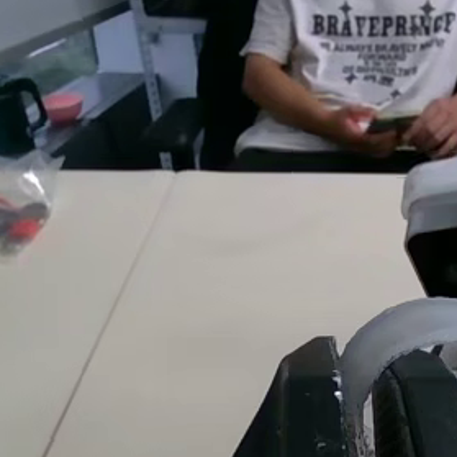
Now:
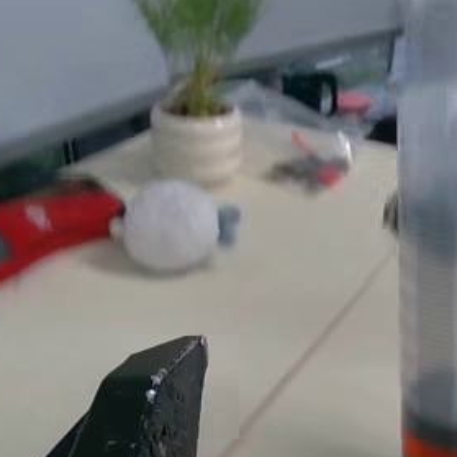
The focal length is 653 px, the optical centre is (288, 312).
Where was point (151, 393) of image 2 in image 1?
on the gripper
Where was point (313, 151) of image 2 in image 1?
[4, 200]
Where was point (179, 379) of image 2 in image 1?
on the gripper
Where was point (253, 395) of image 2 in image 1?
out of view
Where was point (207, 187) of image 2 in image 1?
out of view
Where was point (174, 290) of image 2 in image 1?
out of view
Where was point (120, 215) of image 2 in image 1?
out of view
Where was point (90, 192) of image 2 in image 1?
out of view
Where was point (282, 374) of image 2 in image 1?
out of view
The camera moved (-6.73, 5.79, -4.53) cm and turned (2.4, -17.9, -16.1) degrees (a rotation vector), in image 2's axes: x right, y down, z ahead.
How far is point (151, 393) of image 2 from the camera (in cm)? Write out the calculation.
In image 1: it moves with the camera, so can't triangulate
Depth by eye ~ 7.5 cm
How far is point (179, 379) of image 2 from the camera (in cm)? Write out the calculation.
In image 1: it moves with the camera, so can't triangulate
Depth by eye ~ 8.5 cm
